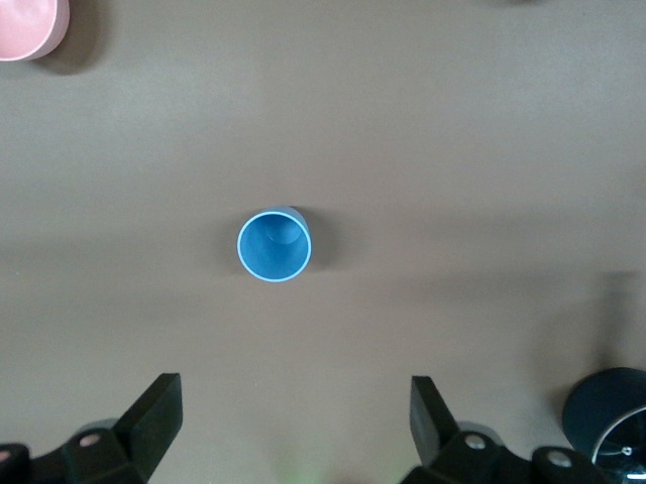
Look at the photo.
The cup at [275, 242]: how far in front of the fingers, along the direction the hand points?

0.357 m

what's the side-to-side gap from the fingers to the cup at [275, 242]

left 0.052 m

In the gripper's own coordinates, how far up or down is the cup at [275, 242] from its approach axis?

up 0.020 m

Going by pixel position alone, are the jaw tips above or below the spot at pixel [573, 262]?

below

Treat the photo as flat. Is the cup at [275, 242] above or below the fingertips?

above

